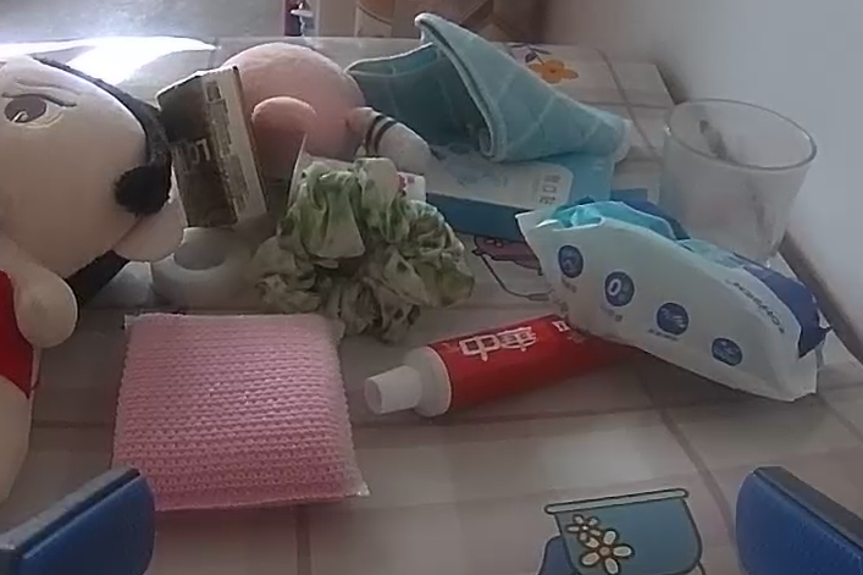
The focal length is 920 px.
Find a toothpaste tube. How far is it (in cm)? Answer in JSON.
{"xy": [498, 360], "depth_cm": 35.2}
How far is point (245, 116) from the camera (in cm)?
42.0
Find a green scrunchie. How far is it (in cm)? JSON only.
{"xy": [363, 258], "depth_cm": 38.2}
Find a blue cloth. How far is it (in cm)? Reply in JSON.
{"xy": [491, 105], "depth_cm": 45.3}
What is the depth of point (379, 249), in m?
0.378
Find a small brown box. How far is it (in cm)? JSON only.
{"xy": [210, 151], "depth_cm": 41.0}
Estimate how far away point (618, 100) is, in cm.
61.6
